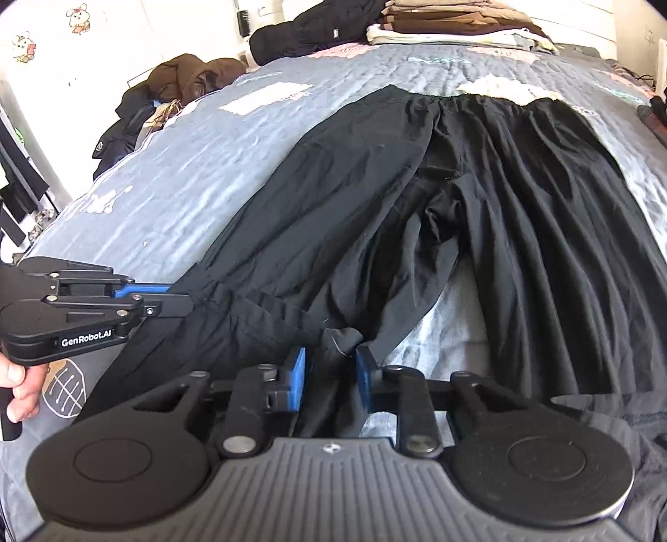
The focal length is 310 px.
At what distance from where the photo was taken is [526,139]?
27.8 centimetres

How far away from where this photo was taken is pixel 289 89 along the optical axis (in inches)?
23.88

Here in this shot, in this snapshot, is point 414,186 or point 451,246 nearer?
point 451,246

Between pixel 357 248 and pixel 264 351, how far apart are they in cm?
9.4

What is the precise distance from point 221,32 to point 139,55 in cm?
65.6

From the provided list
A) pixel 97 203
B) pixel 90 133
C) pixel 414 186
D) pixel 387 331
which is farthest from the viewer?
pixel 90 133

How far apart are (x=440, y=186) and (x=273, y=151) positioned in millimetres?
235

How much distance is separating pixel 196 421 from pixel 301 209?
0.738 feet

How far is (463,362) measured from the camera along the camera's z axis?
0.164m

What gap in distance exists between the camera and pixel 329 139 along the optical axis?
0.315 m

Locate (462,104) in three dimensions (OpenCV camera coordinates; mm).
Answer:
(192, -254, 367)

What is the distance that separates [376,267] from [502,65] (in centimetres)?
78.0

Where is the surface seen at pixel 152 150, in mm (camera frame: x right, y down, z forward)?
(-385, -282, 555)

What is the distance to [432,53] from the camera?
2.280ft

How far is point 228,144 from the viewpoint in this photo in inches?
17.09

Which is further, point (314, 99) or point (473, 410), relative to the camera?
point (314, 99)

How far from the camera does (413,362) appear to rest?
17.0 cm

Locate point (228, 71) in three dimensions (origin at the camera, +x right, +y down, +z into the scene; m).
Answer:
(-0.355, -0.735, 0.873)

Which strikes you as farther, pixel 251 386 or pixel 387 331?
pixel 387 331

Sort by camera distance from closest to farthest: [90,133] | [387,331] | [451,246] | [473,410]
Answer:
[473,410] → [387,331] → [451,246] → [90,133]

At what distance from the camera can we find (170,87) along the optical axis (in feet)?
2.938

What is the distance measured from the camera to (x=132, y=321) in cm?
16.2

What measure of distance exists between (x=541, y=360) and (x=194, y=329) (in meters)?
0.228
